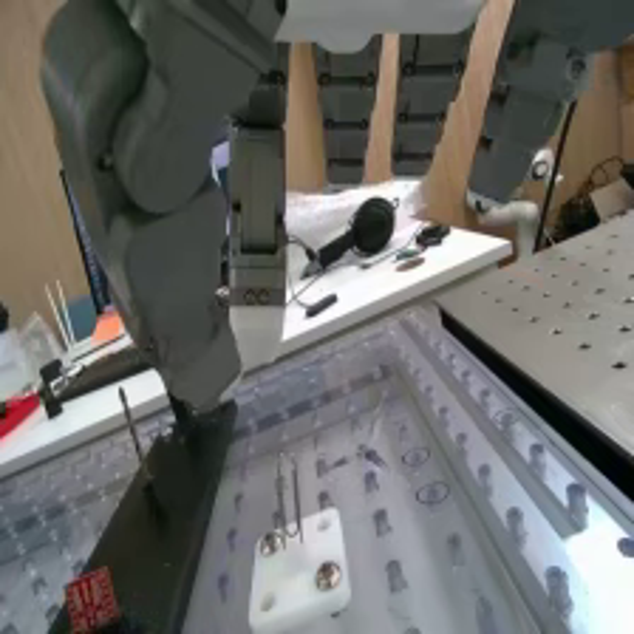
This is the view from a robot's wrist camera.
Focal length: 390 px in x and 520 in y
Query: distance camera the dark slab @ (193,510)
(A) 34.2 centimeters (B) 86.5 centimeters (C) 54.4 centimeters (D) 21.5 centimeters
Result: D
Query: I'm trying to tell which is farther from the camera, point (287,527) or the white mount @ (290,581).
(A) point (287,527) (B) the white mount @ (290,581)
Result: A
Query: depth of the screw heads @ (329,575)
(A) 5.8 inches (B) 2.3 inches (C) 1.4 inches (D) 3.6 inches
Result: A
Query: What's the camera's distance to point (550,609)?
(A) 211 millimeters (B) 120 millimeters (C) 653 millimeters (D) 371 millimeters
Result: B
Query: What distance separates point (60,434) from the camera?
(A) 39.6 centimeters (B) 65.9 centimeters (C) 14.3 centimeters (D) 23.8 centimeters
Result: B
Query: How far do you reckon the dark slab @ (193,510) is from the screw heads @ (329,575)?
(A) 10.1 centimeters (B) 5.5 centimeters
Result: A
